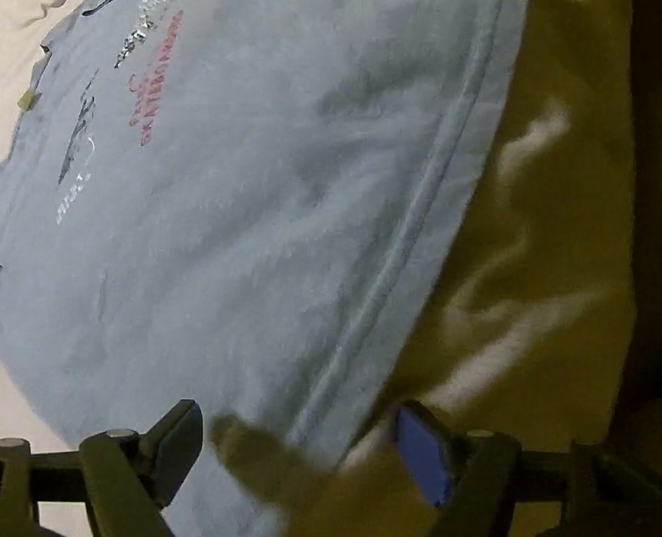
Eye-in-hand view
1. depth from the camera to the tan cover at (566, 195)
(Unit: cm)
12.7 centimeters
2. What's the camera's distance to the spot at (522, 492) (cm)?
8.3 centimeters
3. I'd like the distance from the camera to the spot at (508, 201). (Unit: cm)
12.4 centimeters
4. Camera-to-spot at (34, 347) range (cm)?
25.9 centimeters
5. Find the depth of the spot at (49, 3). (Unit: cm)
53.5 centimeters
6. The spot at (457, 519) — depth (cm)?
6.7 centimeters
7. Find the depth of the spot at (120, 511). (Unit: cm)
6.6 centimeters
